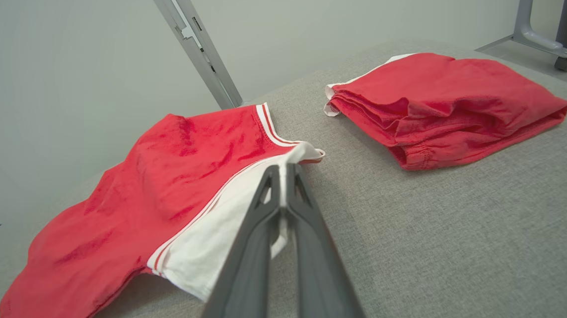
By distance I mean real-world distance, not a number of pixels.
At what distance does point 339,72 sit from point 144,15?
0.508 meters

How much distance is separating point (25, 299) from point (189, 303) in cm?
21.4

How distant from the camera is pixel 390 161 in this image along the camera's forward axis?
23.9 centimetres

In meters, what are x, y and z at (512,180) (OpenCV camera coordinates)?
(0.179, 0.017, 0.193)

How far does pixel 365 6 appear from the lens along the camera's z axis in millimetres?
670

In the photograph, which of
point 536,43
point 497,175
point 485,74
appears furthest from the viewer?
point 536,43

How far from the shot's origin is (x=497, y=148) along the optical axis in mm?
210

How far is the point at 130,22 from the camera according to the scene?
0.569 metres

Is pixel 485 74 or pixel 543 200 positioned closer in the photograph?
pixel 543 200

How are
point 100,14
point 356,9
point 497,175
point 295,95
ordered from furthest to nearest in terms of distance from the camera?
1. point 356,9
2. point 100,14
3. point 295,95
4. point 497,175

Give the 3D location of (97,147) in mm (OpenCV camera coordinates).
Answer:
(-588, -35, 737)

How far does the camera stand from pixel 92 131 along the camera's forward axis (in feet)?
2.310

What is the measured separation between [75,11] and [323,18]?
0.621 m

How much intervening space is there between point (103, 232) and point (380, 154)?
322mm

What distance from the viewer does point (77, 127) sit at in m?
0.687

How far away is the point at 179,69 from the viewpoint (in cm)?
65.9

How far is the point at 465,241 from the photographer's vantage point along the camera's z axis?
17.5 centimetres

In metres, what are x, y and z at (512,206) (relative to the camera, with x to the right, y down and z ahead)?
(0.168, 0.035, 0.180)

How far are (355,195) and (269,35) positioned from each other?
0.590 meters

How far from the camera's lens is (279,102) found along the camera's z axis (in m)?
0.401

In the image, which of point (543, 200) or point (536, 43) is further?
point (536, 43)

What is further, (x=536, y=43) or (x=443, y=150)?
(x=536, y=43)

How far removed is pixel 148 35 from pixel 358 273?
2.298 feet
